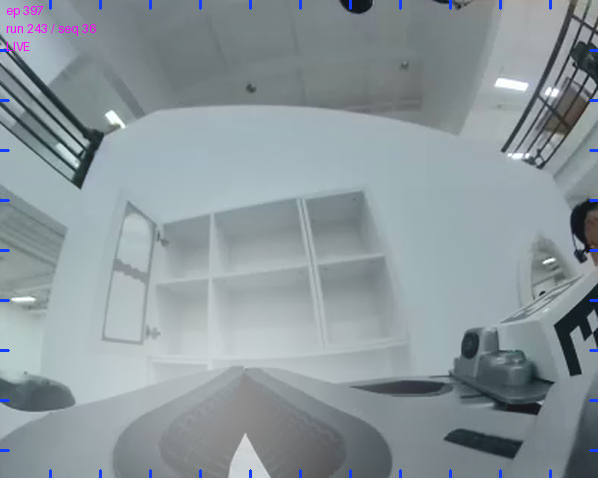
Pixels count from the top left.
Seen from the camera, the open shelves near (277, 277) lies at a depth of 0.92 meters.
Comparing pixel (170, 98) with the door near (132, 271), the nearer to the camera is the door near (132, 271).
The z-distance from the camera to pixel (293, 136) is 1.54 meters.
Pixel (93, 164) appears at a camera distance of 1.75 meters.
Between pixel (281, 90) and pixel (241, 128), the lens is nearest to pixel (241, 128).
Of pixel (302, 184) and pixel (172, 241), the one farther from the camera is pixel (302, 184).
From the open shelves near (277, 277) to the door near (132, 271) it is 0.58 meters.
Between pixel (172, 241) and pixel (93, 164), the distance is 1.86 meters.
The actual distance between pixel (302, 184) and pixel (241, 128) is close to 0.78 meters.
